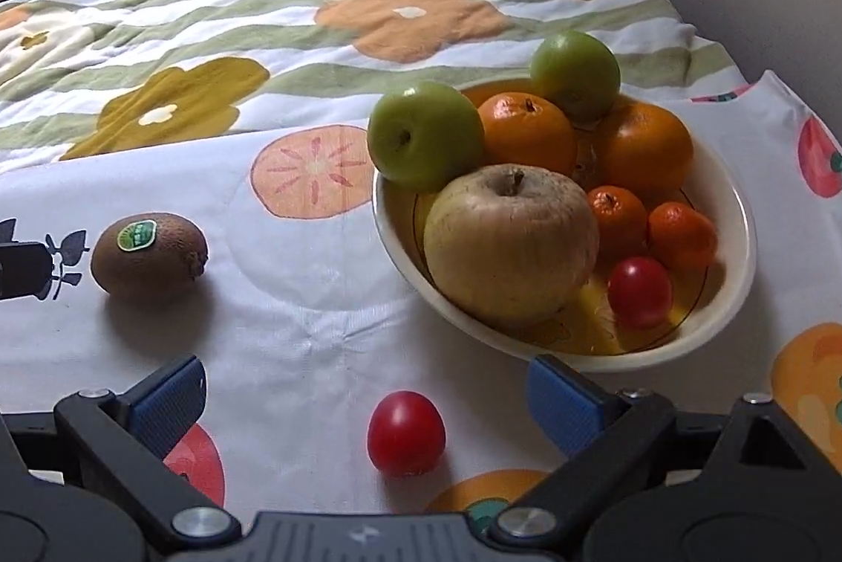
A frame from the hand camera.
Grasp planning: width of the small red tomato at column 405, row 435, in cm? 2.9 cm.
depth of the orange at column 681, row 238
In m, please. 0.231 m.
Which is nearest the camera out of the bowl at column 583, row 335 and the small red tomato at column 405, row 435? The small red tomato.
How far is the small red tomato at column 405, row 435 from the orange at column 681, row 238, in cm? 15.8 cm.
